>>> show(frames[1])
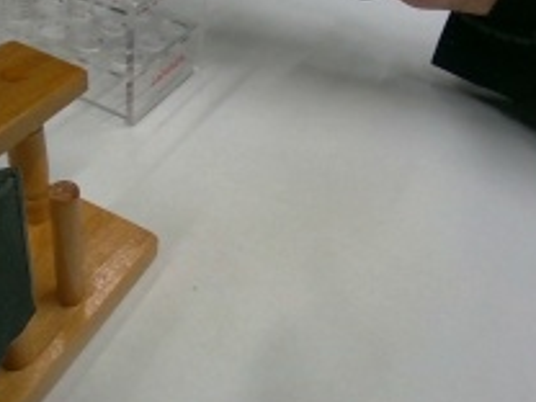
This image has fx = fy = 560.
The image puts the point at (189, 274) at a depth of 25 cm.
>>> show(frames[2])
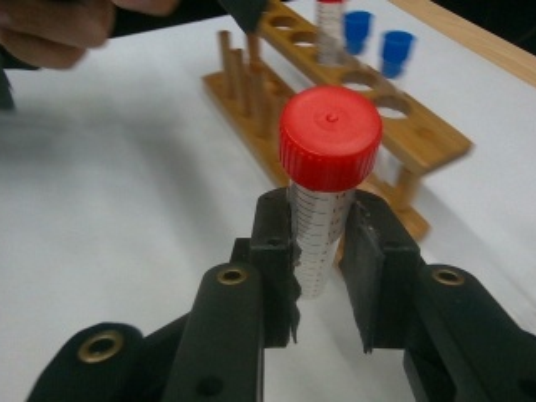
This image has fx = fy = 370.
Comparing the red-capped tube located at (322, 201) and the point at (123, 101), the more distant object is the point at (123, 101).
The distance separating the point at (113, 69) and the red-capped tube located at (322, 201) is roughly 39 cm.
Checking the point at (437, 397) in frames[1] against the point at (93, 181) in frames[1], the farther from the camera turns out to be the point at (93, 181) in frames[1].
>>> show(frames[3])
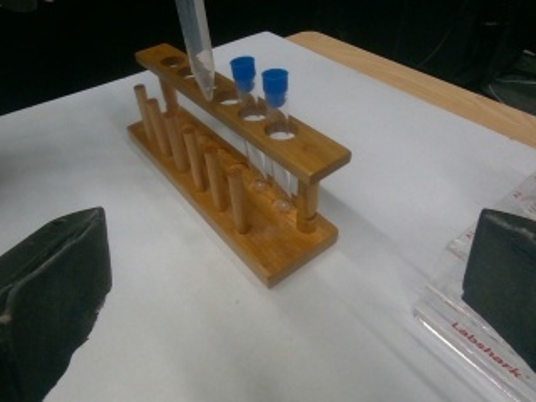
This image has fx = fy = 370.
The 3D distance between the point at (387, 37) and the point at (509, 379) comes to 152 cm.
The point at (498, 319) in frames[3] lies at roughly 8 cm from the camera.
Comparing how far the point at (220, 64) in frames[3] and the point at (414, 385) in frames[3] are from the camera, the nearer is the point at (414, 385) in frames[3].
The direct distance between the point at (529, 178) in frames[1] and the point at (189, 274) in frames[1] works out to 22 cm.
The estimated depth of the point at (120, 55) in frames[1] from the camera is 29 cm.
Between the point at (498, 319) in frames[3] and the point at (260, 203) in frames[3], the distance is 22 cm.
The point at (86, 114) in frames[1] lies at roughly 31 cm from the camera.
